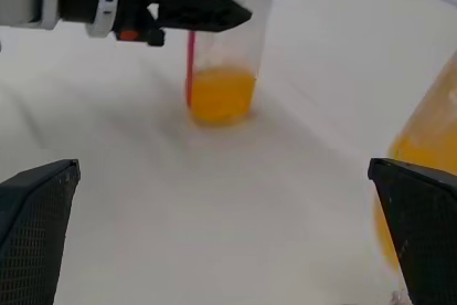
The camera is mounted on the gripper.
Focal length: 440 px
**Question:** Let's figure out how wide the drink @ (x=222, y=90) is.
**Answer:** The real-world width of the drink @ (x=222, y=90) is close to 57 millimetres.

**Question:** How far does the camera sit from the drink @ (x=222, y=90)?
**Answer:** The drink @ (x=222, y=90) lies at roughly 384 millimetres from the camera.

